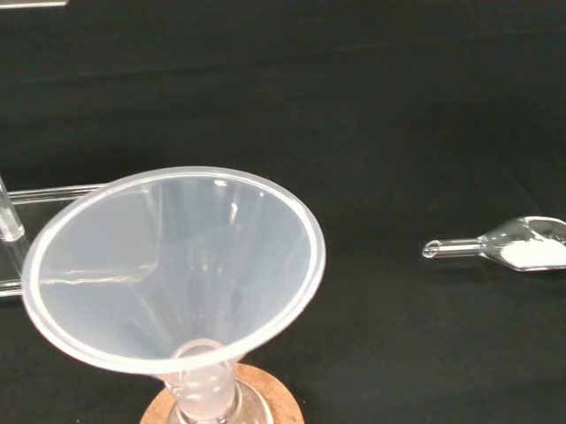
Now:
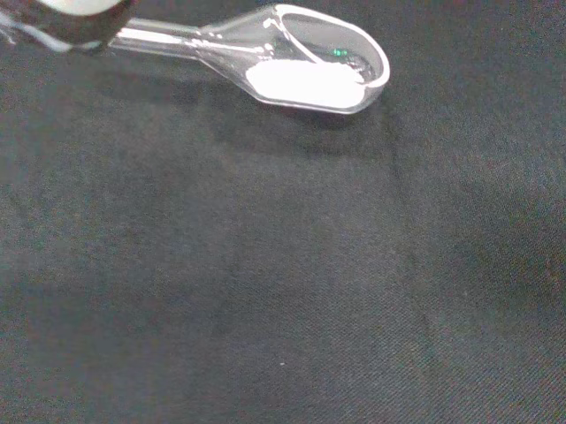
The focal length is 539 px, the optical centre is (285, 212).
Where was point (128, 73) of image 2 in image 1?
[436, 269]
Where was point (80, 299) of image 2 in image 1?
[502, 397]
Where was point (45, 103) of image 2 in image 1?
[409, 296]
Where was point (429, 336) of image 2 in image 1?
out of view
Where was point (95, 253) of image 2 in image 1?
[491, 372]
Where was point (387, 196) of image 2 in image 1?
out of view
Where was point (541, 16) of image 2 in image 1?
out of view
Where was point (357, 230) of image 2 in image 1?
out of view
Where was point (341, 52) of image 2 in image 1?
[556, 236]
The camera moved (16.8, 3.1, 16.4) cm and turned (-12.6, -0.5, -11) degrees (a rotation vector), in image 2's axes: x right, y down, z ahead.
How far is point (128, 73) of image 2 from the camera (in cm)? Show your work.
In image 1: (436, 269)
Lens distortion: small
Without the rotation = (436, 269) rotated by (12.6, 0.5, 11) degrees = (438, 179)
Disparity in x = 438 - 128 = 310 px
Pixels from centre = 438 - 285 = 153 px
Depth = (focal length * move right - pixels from centre * move ahead) / disparity = (539 * 16.8 - 153 * 16.4) / 310 = (9055.2 - 2509.2) / 310 = 6546 / 310 = 21.1 cm
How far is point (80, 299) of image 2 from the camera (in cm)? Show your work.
In image 1: (502, 397)
Lens distortion: small
Without the rotation = (502, 397) rotated by (12.6, 0.5, 11) degrees = (469, 309)
Disparity in x = 469 - 80 = 389 px
Pixels from centre = 469 - 285 = 184 px
Depth = (focal length * move right - pixels from centre * move ahead) / disparity = (539 * 16.8 - 184 * 16.4) / 389 = (9055.2 - 3017.6) / 389 = 6037.6 / 389 = 15.5 cm
